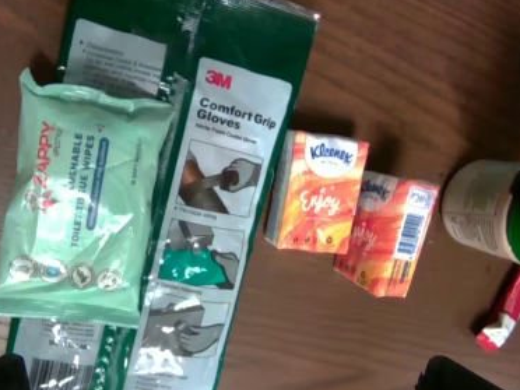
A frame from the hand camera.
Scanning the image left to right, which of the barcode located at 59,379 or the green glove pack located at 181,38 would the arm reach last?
the green glove pack
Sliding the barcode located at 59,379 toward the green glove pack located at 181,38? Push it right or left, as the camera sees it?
right
